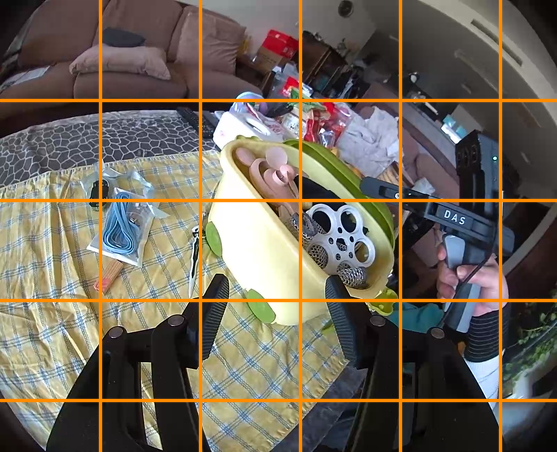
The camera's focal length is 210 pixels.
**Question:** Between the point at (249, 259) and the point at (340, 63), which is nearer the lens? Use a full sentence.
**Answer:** Checking the point at (340, 63) against the point at (249, 259), the one with less depth is the point at (249, 259).

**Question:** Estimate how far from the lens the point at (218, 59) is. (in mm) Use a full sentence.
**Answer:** The picture puts the point at (218, 59) at a depth of 1230 mm.

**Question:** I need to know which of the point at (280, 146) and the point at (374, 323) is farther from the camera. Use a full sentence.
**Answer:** Given the point at (280, 146) and the point at (374, 323), the farther one from the lens is the point at (280, 146).

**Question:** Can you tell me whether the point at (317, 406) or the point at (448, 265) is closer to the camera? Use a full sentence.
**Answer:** Of the point at (317, 406) and the point at (448, 265), the shallower in depth is the point at (448, 265).

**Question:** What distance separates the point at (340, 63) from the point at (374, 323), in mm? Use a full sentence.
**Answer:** The real-world distance between the point at (340, 63) and the point at (374, 323) is approximately 3091 mm.

